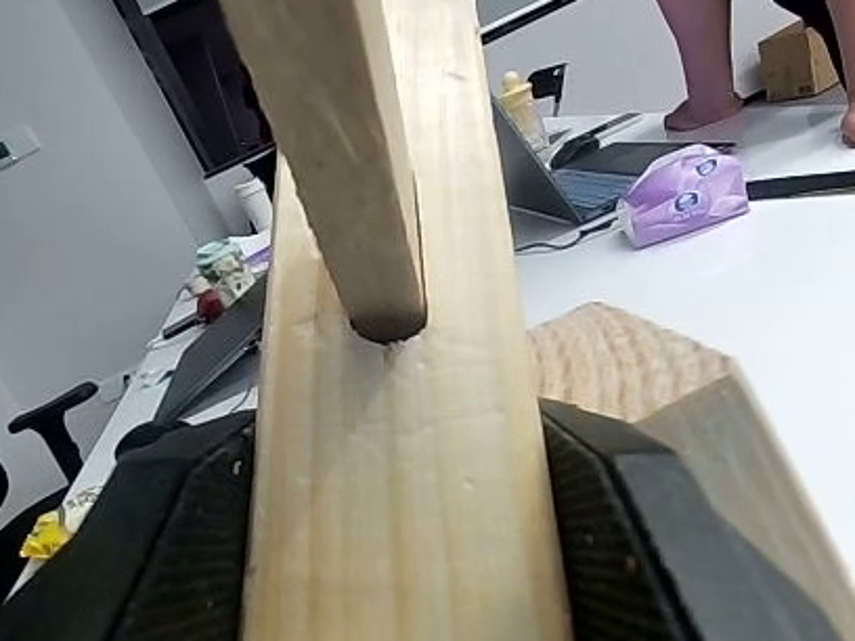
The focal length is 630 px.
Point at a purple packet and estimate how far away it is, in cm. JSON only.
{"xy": [692, 191], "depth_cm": 68.5}
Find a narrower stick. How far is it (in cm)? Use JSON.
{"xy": [307, 45], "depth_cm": 5.5}
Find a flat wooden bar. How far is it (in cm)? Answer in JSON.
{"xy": [401, 443], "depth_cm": 8.5}
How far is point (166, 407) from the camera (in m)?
0.87
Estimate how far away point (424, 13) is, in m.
0.12
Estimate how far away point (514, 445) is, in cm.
8.3
